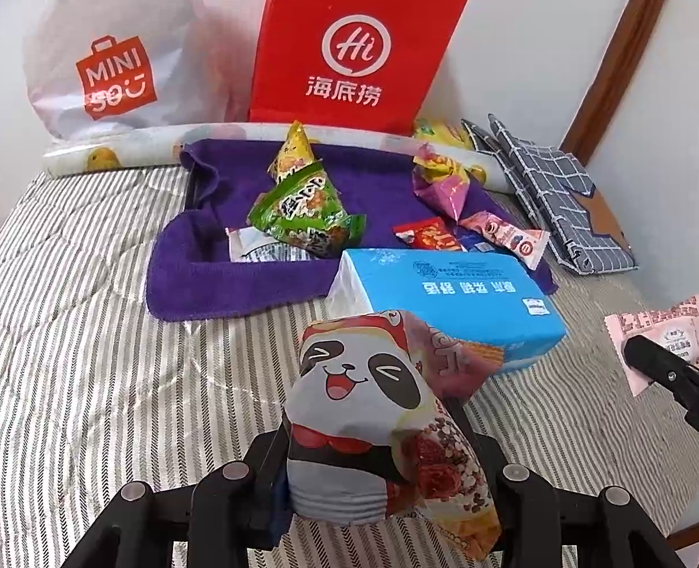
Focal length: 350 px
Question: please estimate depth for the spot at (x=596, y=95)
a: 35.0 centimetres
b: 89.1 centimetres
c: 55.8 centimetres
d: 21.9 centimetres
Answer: c

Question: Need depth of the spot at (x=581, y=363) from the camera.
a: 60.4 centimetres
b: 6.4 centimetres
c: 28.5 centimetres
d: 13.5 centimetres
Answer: c

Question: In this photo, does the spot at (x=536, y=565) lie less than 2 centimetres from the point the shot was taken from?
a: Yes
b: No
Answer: b

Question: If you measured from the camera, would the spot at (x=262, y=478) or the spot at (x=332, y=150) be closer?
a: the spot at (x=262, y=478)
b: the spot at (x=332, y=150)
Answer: a

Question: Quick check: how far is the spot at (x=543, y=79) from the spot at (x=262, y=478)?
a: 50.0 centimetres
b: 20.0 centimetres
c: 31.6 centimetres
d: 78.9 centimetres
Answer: d

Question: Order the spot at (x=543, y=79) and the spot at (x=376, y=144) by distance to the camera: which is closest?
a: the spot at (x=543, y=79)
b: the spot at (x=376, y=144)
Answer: b

